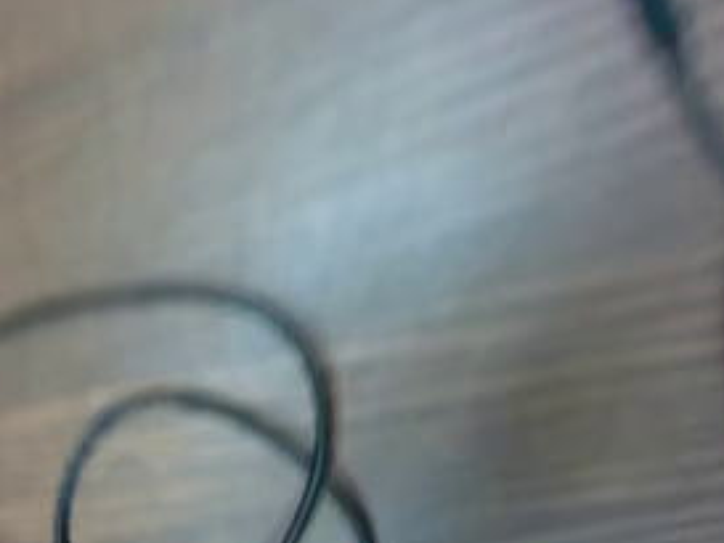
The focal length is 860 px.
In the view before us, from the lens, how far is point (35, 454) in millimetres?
304

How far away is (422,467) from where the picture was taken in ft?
0.956

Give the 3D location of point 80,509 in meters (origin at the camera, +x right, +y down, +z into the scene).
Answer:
(-0.104, 0.089, 0.303)

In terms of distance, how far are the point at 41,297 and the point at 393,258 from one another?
0.128 metres

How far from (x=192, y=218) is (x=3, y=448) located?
115mm

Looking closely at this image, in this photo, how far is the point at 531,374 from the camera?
0.944 ft

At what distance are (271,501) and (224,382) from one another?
0.147 ft

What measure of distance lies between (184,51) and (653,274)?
0.541 feet

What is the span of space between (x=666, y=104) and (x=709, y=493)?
11.7cm

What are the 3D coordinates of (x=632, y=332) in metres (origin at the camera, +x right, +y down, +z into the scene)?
(0.079, 0.019, 0.285)

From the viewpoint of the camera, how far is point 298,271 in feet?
0.962

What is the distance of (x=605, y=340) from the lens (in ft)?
0.938

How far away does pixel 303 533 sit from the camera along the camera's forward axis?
0.970ft

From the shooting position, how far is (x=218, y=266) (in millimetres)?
296

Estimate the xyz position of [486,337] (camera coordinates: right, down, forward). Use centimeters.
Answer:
(3.8, 2.1, 28.9)

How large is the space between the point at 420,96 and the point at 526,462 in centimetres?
12.1

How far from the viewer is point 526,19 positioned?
0.937ft

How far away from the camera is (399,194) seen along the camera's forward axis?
11.42 inches
